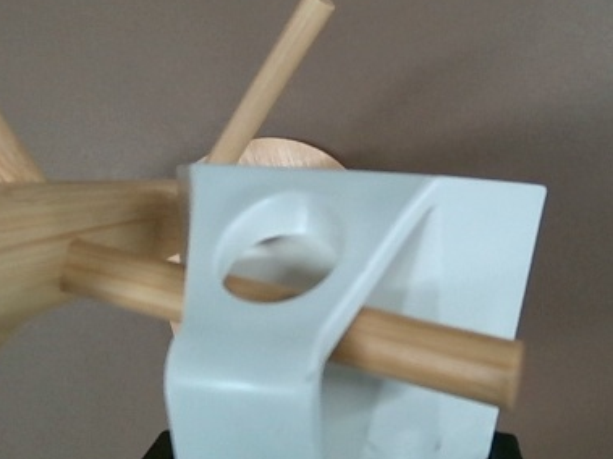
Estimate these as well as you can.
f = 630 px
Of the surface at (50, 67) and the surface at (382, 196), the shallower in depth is the surface at (382, 196).
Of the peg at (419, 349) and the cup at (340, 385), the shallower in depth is the peg.
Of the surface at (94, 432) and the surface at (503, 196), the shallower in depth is the surface at (503, 196).
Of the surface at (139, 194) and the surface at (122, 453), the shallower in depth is the surface at (139, 194).
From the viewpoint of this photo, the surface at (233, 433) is 9 centimetres away.
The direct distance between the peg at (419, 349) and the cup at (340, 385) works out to 3 centimetres.
